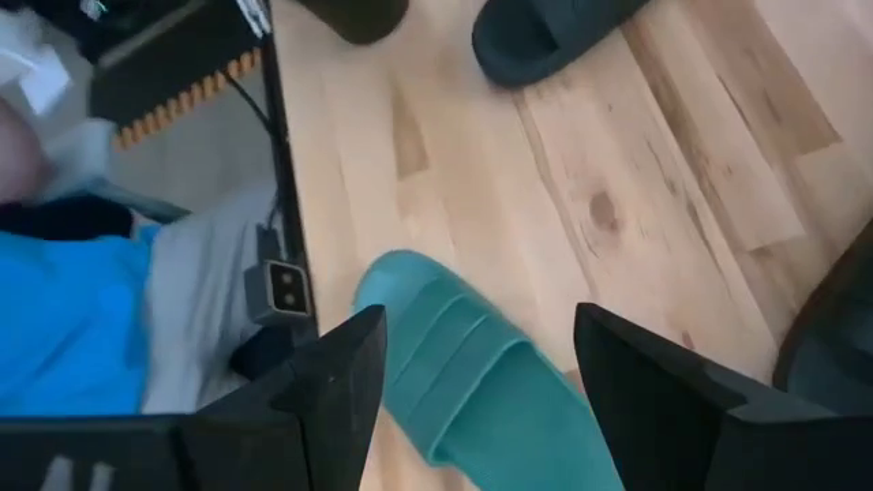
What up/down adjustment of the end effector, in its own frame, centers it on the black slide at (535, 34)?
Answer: up by 9.1 cm
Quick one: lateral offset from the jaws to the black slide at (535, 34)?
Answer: right by 6.1 cm
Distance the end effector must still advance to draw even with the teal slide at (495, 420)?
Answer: 14.0 cm
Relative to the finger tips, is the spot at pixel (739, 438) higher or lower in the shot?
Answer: lower
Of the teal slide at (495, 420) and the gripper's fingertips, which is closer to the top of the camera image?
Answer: the gripper's fingertips
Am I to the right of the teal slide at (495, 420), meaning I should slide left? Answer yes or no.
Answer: no
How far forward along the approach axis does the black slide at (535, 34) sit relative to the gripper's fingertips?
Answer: 29.6 cm
